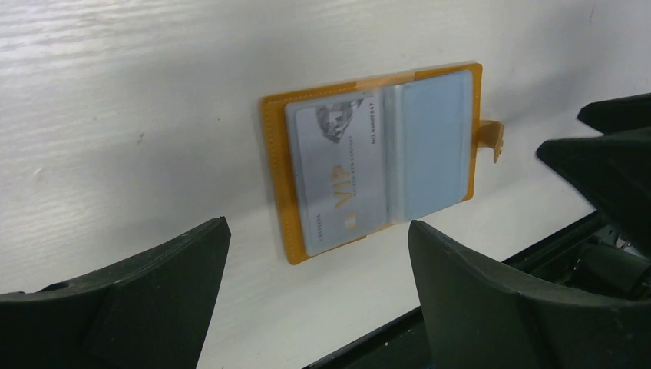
> Can you tell how far the surface at (90, 300) is from the camera?
6.5cm.
> I wonder if the surface at (271, 171) is further away from the camera than the surface at (444, 335).
Yes.
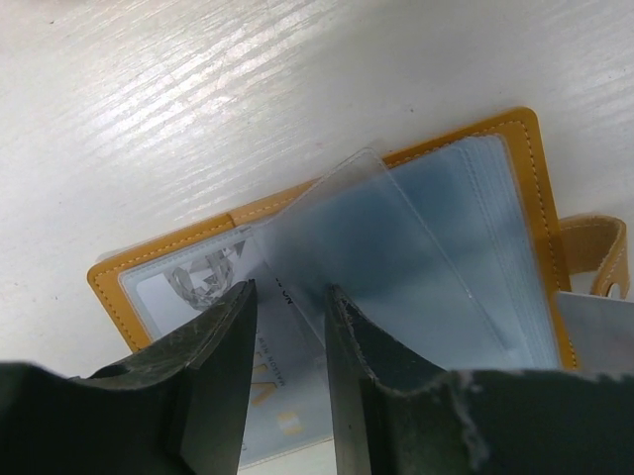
> Can you tell how far the surface at (514, 255) is from the camera?
14.9cm.
> I wonder if the surface at (365, 324) is further away from the camera than the surface at (475, 296).
No.
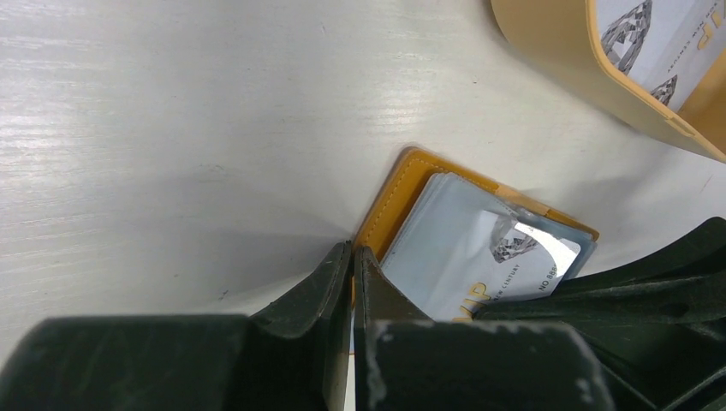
> Can you tell how far the surface at (325, 192) is from the camera?
13.3cm.
> I wonder if the surface at (55, 275) is further away from the camera than the surface at (40, 23).
Yes.
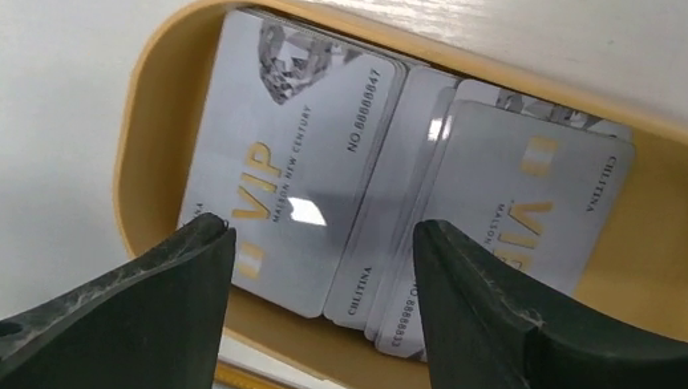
> Can you tell how far the surface at (259, 290) is from the camera?
19.2cm.
> I wonder if the surface at (391, 29) is further away from the camera than the surface at (69, 279).
No.
